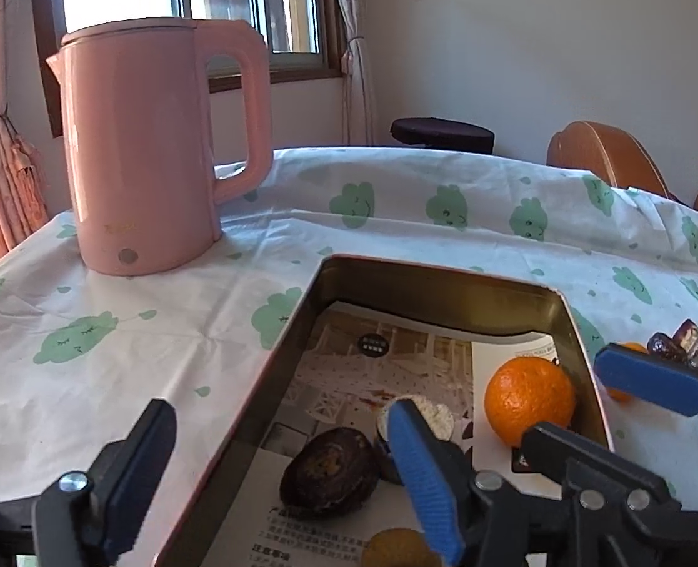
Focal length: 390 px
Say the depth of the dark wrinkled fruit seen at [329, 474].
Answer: 5.1in
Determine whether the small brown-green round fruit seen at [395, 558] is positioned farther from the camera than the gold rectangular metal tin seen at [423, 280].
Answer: No
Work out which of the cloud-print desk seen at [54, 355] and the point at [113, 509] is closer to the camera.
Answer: The point at [113, 509]
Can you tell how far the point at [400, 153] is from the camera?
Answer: 15.9in
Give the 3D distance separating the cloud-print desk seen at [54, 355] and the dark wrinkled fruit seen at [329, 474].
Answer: 8.0in
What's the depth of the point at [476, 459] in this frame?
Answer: 6.4in
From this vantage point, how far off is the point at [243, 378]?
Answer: 7.9in
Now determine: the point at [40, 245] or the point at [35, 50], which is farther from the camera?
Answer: The point at [35, 50]
